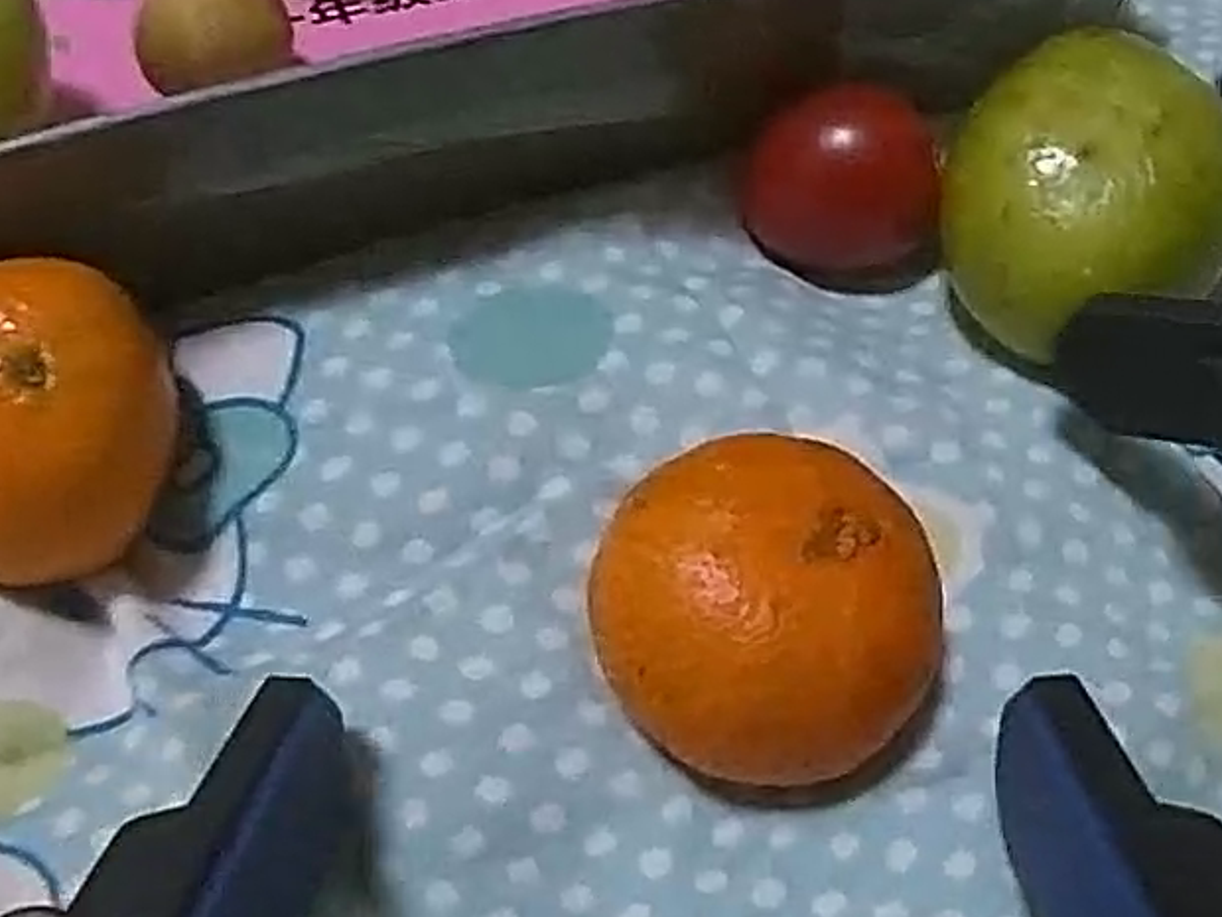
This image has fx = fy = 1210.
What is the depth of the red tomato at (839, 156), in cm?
17.6
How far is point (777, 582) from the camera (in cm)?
11.9
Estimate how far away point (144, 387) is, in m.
0.13
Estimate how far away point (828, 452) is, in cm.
13.3
